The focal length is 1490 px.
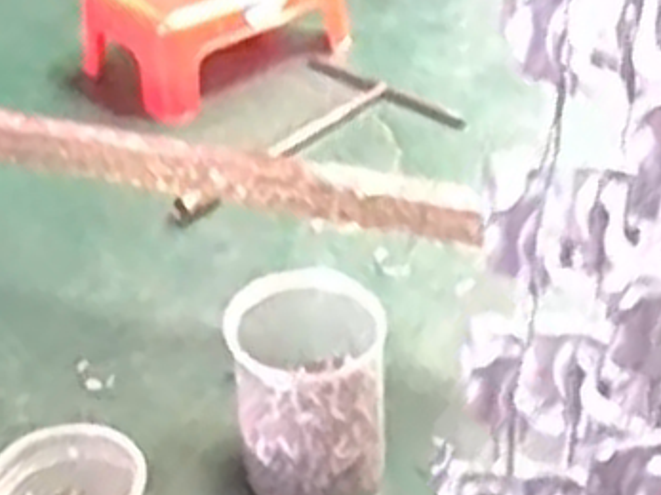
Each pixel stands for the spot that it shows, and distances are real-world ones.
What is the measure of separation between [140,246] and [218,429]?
0.858 feet

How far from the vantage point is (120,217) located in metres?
1.330

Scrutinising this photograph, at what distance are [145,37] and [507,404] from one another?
1112 millimetres

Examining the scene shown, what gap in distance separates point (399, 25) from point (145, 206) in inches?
15.35

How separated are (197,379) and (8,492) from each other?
0.217 m

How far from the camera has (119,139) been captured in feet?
3.745

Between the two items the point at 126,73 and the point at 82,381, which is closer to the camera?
the point at 82,381

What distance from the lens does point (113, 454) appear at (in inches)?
40.24

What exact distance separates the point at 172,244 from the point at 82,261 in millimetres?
84

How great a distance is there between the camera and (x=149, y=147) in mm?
1133

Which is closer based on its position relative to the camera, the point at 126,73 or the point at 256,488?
the point at 256,488

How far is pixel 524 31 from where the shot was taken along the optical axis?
1.206 feet

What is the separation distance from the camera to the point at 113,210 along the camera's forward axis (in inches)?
52.46

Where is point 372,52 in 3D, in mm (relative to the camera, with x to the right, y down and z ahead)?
(44, -207, 1575)

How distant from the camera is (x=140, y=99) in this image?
5.073ft

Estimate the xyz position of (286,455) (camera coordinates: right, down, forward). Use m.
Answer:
(-0.030, 0.141, 1.013)

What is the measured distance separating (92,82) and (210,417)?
21.84 inches

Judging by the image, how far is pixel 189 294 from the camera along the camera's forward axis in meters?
1.304

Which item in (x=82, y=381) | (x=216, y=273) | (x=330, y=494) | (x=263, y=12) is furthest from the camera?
(x=263, y=12)

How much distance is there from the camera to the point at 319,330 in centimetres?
116.8

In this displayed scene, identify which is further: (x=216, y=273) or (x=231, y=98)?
(x=231, y=98)

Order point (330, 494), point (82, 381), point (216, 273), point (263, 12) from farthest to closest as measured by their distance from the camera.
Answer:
point (263, 12) → point (216, 273) → point (82, 381) → point (330, 494)

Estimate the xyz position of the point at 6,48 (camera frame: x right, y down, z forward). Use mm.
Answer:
(-359, -220, 1625)
